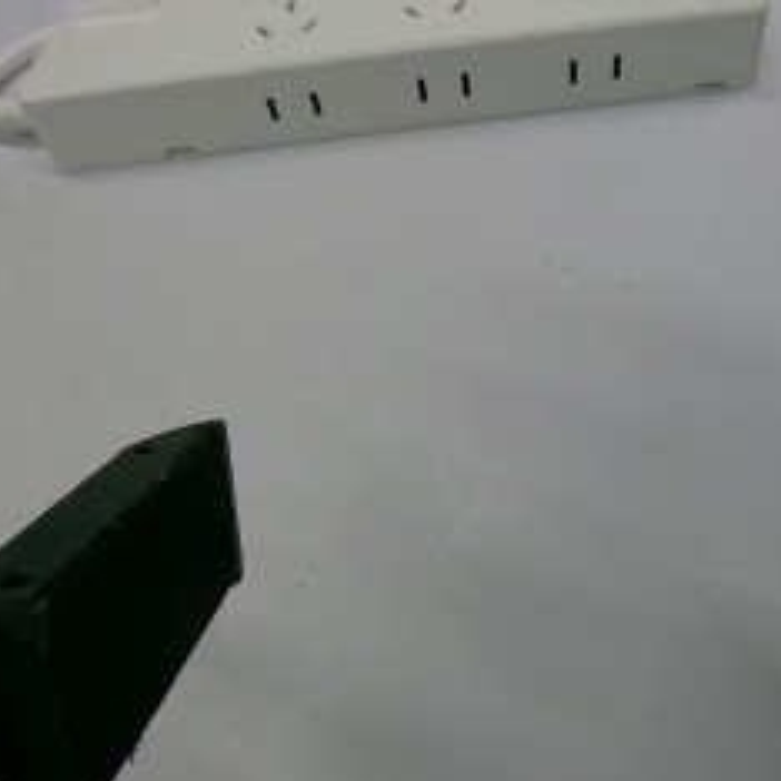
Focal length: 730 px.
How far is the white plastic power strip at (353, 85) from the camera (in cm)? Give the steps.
Actual span ≈ 21.1 cm
Opposite edges: (21, 85), (749, 85)
Span in pixels = 749 − 21 = 728 px
Depth = focal length × actual span / span in pixels = 730 × 21.1 / 728 = 21.2 cm
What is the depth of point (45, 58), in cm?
21.3
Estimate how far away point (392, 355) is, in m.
0.163
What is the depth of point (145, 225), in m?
0.199
